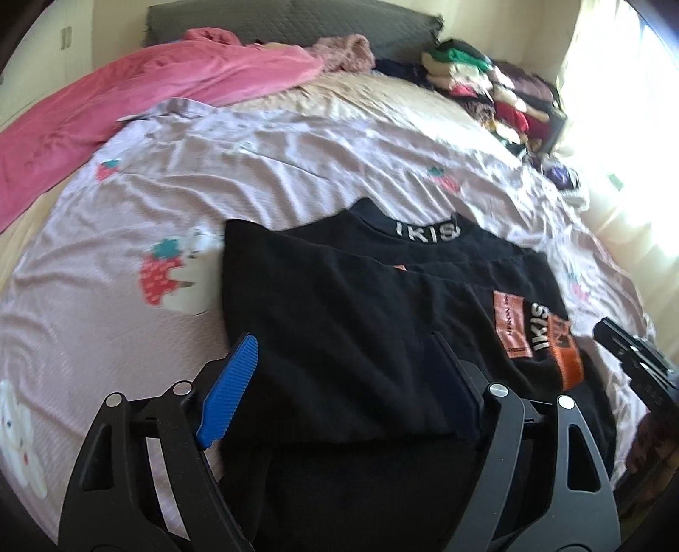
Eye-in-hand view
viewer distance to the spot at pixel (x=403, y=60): 134.0 cm.
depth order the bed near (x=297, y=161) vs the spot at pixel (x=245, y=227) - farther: The bed near (x=297, y=161).
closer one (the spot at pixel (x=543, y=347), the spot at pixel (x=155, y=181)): The spot at pixel (x=543, y=347).
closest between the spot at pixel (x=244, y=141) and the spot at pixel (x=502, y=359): The spot at pixel (x=502, y=359).
